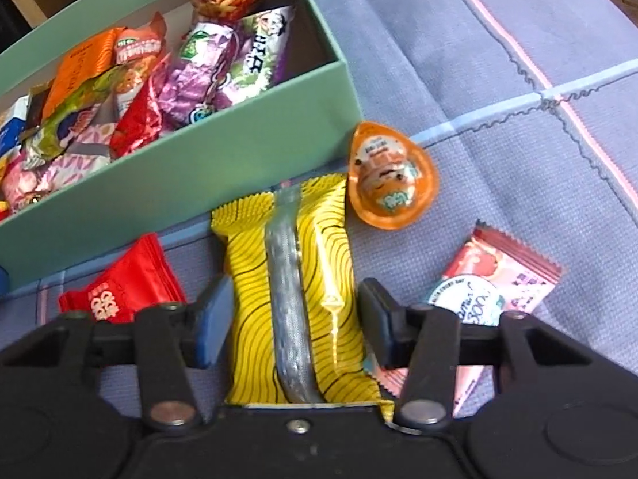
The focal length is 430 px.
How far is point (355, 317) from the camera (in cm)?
12.7
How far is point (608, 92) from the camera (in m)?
0.181
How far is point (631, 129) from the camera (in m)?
0.166
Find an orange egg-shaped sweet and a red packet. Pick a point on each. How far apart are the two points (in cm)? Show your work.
Orange egg-shaped sweet: pixel (390, 178), depth ~ 17.4 cm
Red packet: pixel (125, 288), depth ~ 18.6 cm
Gap across the image ~ 12.9 cm
Depth gap = 18.6 - 17.4 = 1.2 cm
Distance = sqrt(gap across the image**2 + depth gap**2) = sqrt(12.9**2 + 1.2**2) = 13.0 cm
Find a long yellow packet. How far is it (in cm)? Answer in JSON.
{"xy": [327, 242], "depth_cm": 14.0}
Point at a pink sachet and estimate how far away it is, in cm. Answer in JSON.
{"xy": [493, 288], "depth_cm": 13.8}
